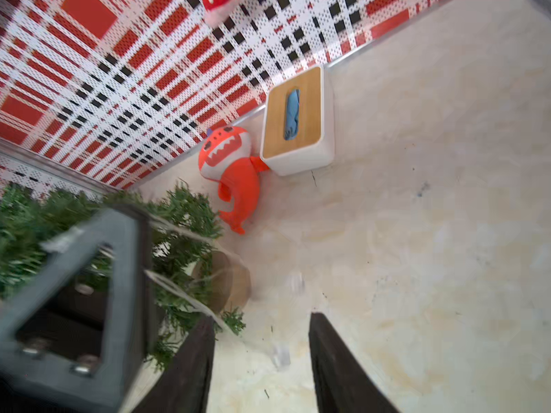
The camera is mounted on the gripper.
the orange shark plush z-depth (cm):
45.6
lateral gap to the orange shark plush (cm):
left by 6.5
